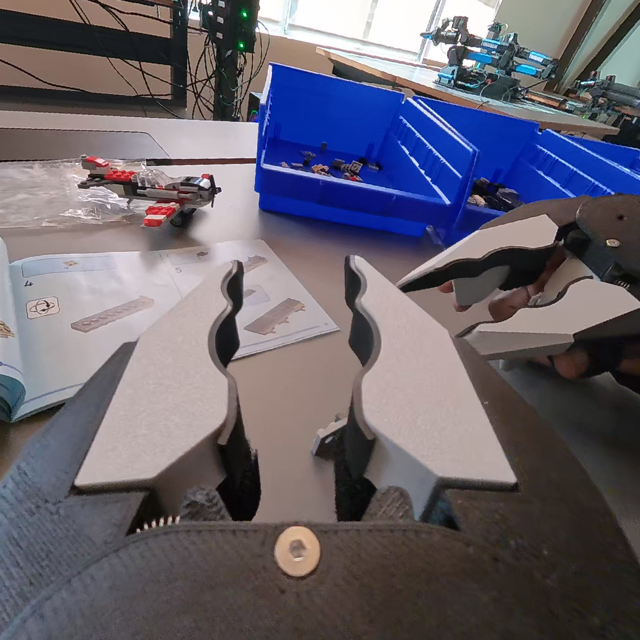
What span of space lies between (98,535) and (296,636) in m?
0.032

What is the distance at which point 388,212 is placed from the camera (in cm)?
38.4

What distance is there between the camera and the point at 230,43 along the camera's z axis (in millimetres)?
1186

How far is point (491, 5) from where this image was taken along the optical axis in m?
3.469

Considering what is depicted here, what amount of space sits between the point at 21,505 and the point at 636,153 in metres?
0.884

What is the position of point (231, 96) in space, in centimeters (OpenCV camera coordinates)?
(-38.5, -96.4, 151.7)

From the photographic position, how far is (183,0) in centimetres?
166.3

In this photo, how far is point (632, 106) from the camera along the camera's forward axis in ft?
10.806

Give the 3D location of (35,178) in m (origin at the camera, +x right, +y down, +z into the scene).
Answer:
(-0.263, -0.131, 0.319)

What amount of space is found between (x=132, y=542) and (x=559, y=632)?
54 mm

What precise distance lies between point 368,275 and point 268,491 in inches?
4.63

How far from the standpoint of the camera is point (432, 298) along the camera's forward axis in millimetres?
340

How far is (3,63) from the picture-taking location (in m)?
1.567

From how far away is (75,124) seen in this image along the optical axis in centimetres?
44.6

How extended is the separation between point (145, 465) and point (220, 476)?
18 mm

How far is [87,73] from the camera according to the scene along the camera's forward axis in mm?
1771

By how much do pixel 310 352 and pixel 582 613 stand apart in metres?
0.204

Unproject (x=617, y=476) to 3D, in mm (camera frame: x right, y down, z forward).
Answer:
(177, 92, 241)
